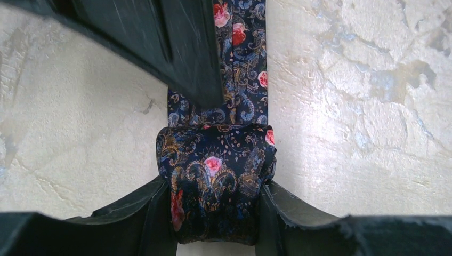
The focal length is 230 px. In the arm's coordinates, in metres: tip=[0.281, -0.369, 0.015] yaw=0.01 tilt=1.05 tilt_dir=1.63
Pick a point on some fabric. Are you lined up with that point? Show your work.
Fabric: pixel (215, 142)
Spot straight below the gripper: (217, 166)
Error right in the image ≈ 0.003 m
Error up in the image ≈ 0.011 m
Image right, in the arm's axes = (cos(yaw), sin(yaw)) = (cos(0.01), sin(0.01)) = (1.000, 0.010)
Image up, in the arm's axes = (-sin(yaw), cos(yaw)) = (-0.010, 1.000)
Move = error right * image right + error up * image up = 0.003 * (1.000, 0.010) + 0.011 * (-0.010, 1.000) = (0.003, 0.011) m
Goal = tip + move = (0.281, -0.369) + (0.003, 0.011) = (0.284, -0.358) m
Distance to move = sqrt(0.003^2 + 0.011^2) = 0.011 m
Lined up (within 0.02 m)? 0.011 < 0.02, so yes
